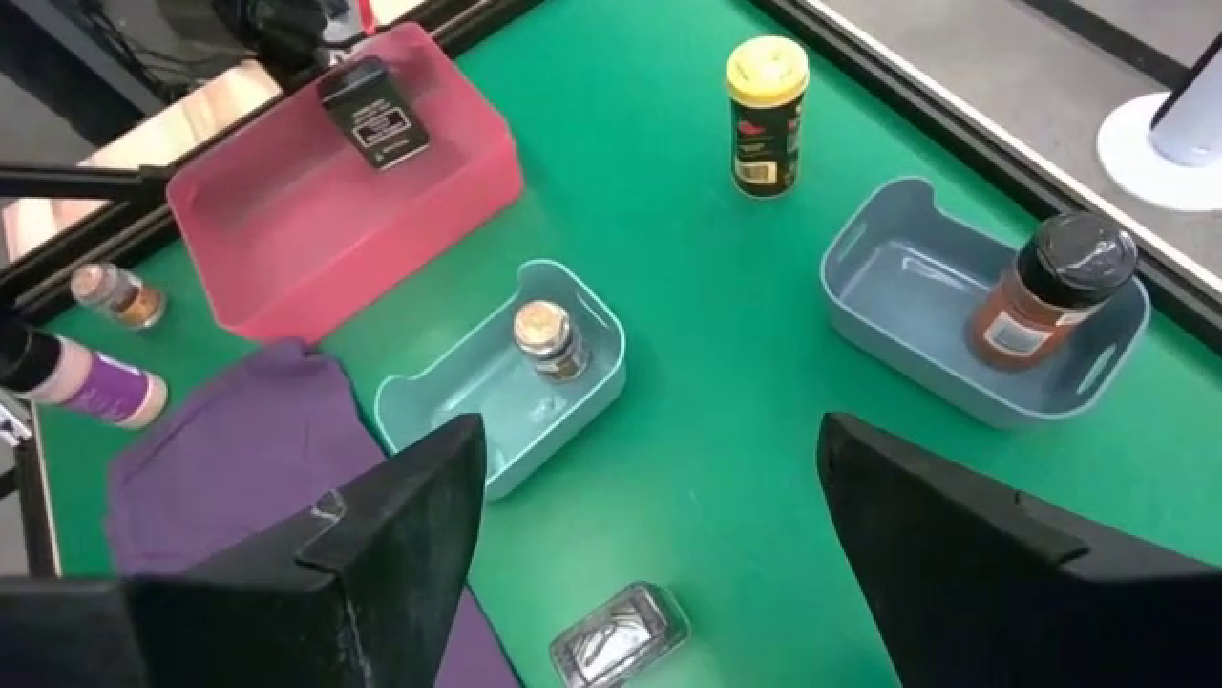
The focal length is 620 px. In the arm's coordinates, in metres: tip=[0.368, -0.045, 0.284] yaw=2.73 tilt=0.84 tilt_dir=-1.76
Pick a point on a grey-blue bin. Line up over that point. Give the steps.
Grey-blue bin: at (913, 266)
Where the gripper would land: (750, 584)
Gap right in the picture ≈ 0.128 m
Gap up in the picture ≈ 0.197 m
Picture right, in the arm's axes = (cos(yaw), sin(yaw)) = (cos(2.73), sin(2.73)) = (-0.916, 0.400)
Picture up, in the arm's axes = (-sin(yaw), cos(yaw)) = (-0.400, -0.916)
Move = gap right × picture right + gap up × picture up = 0.128 × (-0.916, 0.400) + 0.197 × (-0.400, -0.916) = (-0.196, -0.129) m
Goal = tip + move = (0.368, -0.045) + (-0.196, -0.129) = (0.172, -0.174) m
Length of the move = √((-0.196)² + (-0.129)²) = 0.235 m
Lined up before moving (within 0.02 m)? 0.235 ≥ 0.02, so no
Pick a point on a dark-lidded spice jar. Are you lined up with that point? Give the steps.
Dark-lidded spice jar: at (1075, 264)
Where the gripper would land: (750, 584)
Gap right in the picture ≈ 0.171 m
Gap up in the picture ≈ 0.129 m
Picture right, in the arm's axes = (cos(yaw), sin(yaw)) = (cos(2.73), sin(2.73)) = (-0.916, 0.400)
Picture up, in the arm's axes = (-sin(yaw), cos(yaw)) = (-0.400, -0.916)
Move = gap right × picture right + gap up × picture up = 0.171 × (-0.916, 0.400) + 0.129 × (-0.400, -0.916) = (-0.208, -0.050) m
Goal = tip + move = (0.368, -0.045) + (-0.208, -0.050) = (0.160, -0.095) m
Length of the move = √((-0.208)² + (-0.050)²) = 0.214 m
Lined up (within 0.02 m)? 0.214 ≥ 0.02, so no
